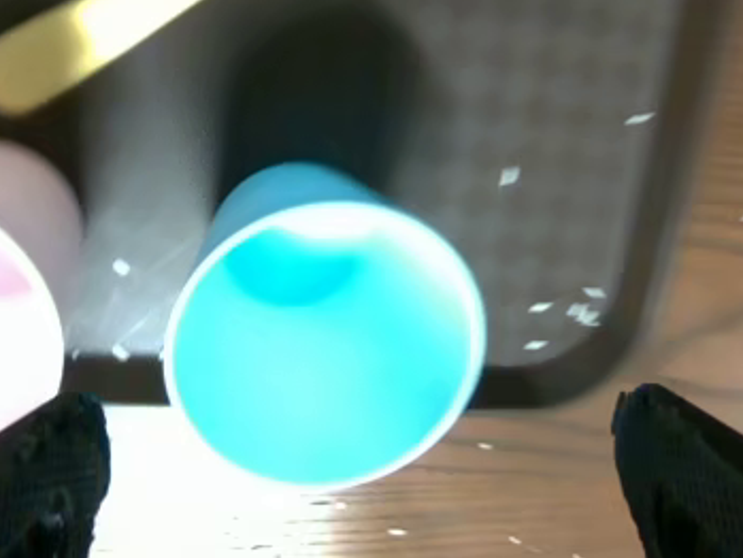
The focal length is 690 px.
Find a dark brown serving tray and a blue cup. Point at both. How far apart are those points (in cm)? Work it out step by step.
Dark brown serving tray: pixel (448, 71), depth ~ 24.2 cm
Blue cup: pixel (324, 331), depth ~ 23.2 cm
Offset across the image ~ 9.8 cm
Depth offset = 24.2 - 23.2 = 1.0 cm
Straight-line distance = sqrt(offset across the image**2 + depth offset**2) = sqrt(9.8**2 + 1.0**2) = 9.9 cm
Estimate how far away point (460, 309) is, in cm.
17.4
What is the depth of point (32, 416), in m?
0.08
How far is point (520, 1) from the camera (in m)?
0.24
